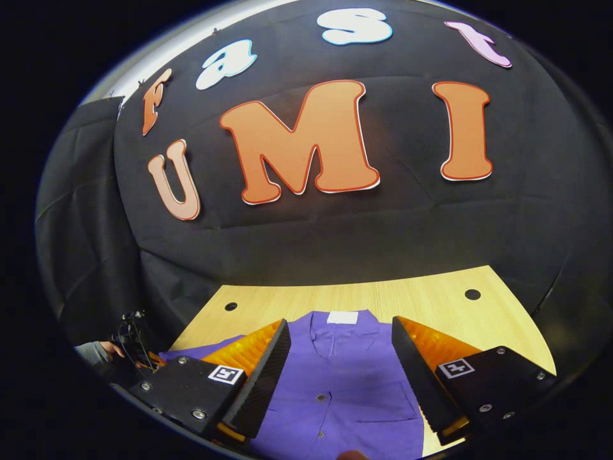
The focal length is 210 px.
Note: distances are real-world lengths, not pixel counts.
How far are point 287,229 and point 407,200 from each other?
13.21 inches

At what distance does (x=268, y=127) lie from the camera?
0.417m

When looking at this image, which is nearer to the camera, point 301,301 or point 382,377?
point 382,377

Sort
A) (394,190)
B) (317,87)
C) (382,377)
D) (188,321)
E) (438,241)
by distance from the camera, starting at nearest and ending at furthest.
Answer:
(382,377) < (317,87) < (394,190) < (438,241) < (188,321)

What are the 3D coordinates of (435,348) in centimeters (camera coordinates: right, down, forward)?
(7.1, 7.7, 8.2)

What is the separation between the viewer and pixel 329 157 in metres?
0.433

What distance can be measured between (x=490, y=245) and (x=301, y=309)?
26.78 inches

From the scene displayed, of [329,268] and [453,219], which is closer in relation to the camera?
[453,219]

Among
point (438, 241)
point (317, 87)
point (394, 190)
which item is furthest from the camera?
point (438, 241)

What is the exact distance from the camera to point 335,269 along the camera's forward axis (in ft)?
2.162

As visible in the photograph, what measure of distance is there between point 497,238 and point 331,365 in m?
0.654

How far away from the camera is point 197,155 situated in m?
0.505

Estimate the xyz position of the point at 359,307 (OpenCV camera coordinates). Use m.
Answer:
(0.156, 0.266, 0.570)

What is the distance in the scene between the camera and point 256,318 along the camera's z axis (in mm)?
622

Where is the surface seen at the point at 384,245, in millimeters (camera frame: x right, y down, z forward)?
(223, 51, 563)

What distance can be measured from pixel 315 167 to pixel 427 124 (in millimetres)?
280

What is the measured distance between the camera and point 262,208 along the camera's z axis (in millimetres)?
561

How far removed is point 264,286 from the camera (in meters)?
0.787

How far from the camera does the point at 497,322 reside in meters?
0.316

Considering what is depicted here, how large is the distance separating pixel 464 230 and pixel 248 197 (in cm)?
62.4

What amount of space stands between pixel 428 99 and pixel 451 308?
618mm

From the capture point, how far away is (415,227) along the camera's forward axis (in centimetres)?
50.3

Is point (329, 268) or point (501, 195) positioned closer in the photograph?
point (501, 195)
